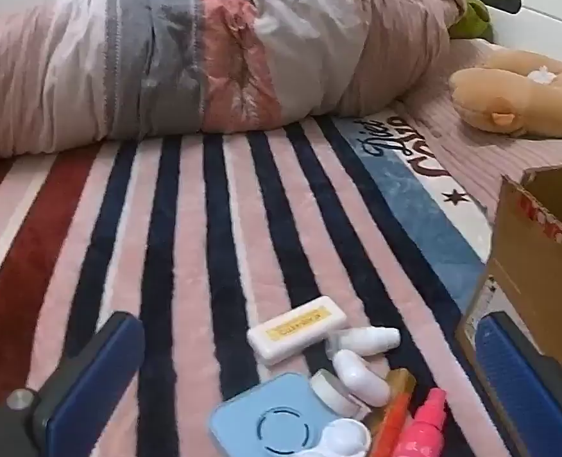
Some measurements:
I wonder if the spot at pixel (170, 224) is further away from the camera than the spot at pixel (232, 119).
A) Yes
B) No
B
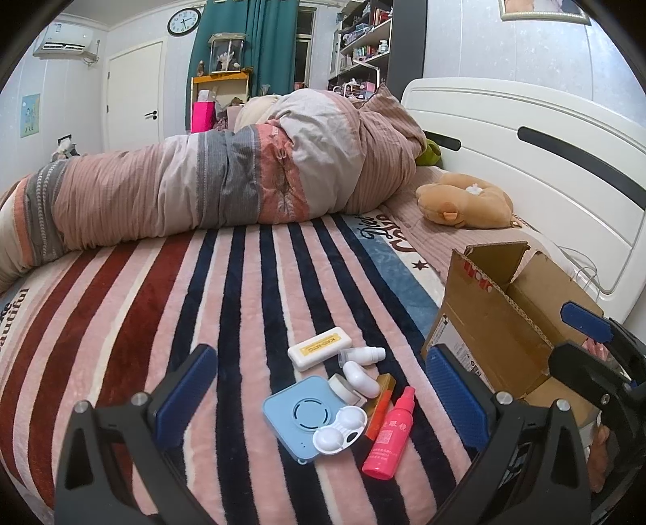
I wonder if the spot at pixel (308, 435) is further away from the camera than the spot at pixel (428, 257).
A) No
B) Yes
A
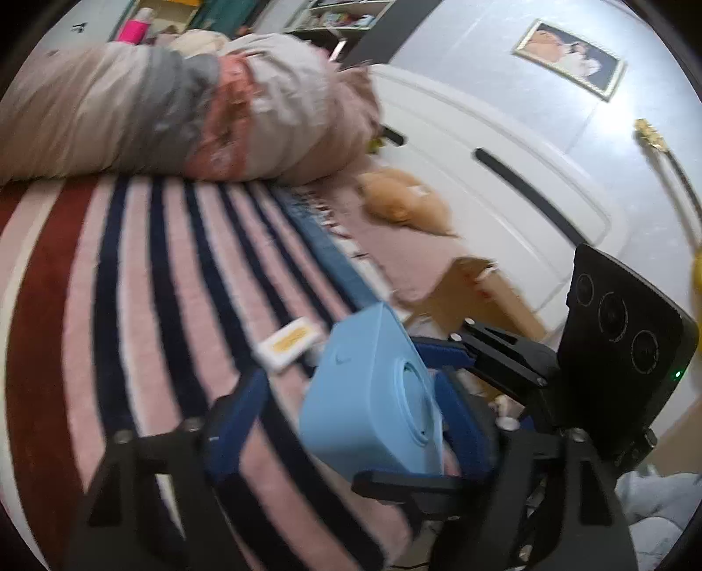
I wonder if the spot at pixel (300, 322) is further away from the camera than the spot at pixel (431, 421).
A) No
B) Yes
B
